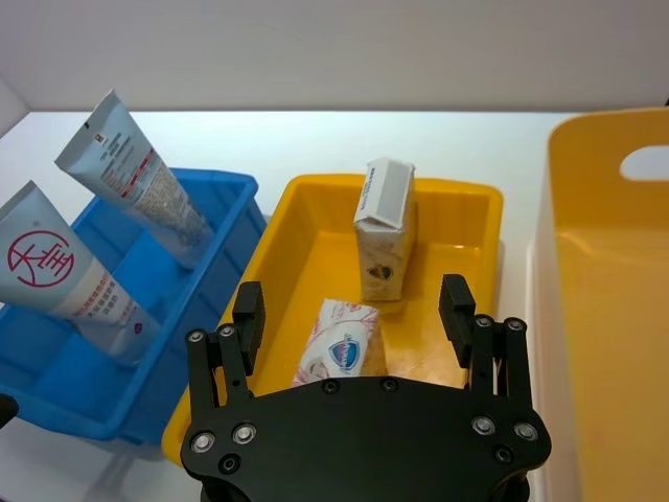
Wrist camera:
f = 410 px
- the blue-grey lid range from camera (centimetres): Not found
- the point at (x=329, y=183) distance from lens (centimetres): 36.3
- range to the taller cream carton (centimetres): 27.0
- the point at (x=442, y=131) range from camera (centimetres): 47.9
